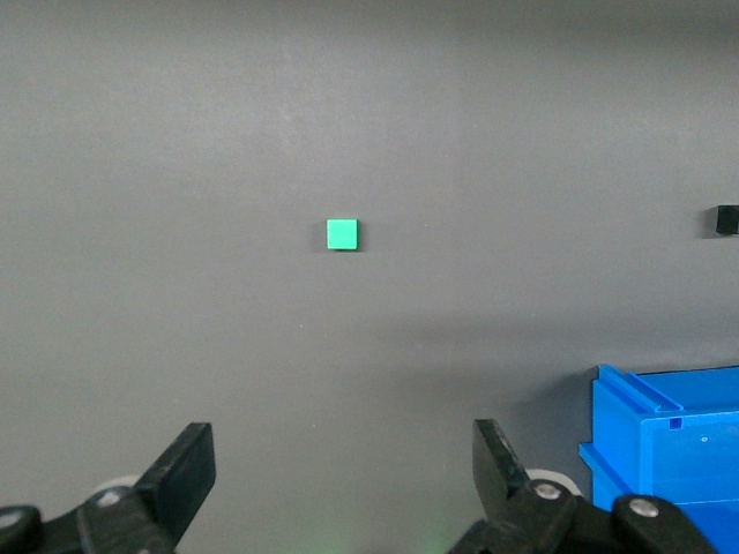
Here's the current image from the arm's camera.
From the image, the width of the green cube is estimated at 3.7 cm.
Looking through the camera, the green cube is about 55.2 cm away.
